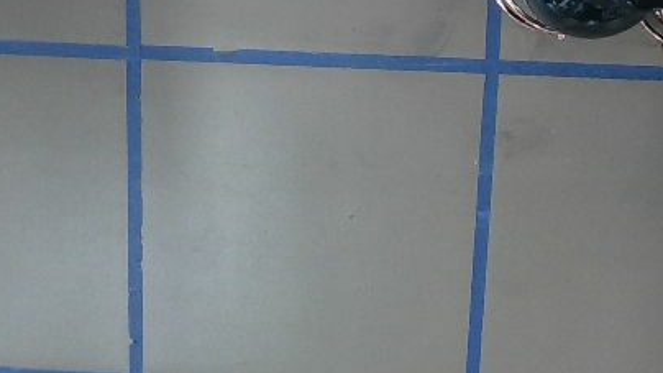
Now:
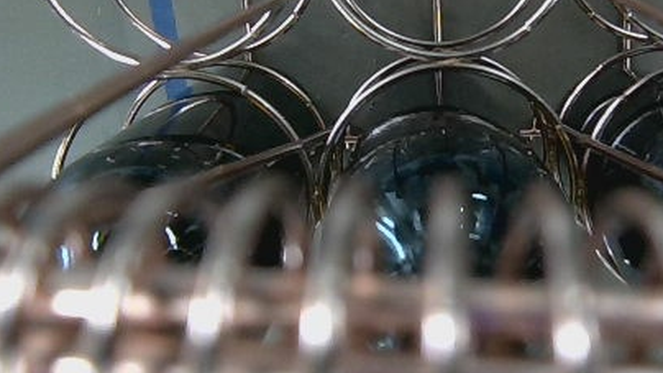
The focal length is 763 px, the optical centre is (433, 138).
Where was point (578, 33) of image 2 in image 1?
out of view
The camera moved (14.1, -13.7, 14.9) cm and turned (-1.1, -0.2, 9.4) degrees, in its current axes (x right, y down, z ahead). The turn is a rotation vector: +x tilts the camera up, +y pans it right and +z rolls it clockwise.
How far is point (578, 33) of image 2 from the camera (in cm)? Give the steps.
In image 1: out of view, so can't triangulate
Depth by eye: about 35.1 cm
